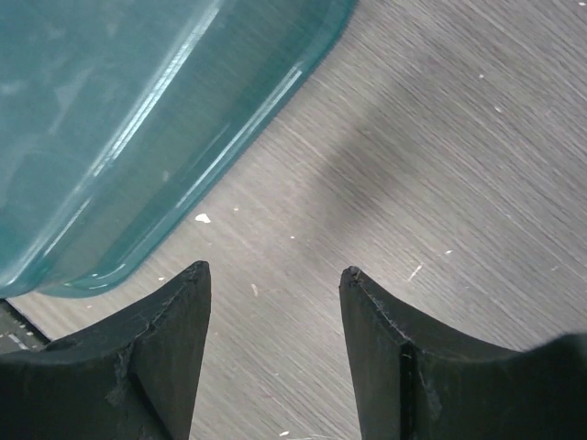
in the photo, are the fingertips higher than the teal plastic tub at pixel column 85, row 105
No
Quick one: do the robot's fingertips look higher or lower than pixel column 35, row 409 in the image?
Higher
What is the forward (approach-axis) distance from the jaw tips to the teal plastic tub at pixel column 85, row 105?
~17.3 centimetres
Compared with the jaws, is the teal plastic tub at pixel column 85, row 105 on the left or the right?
Left
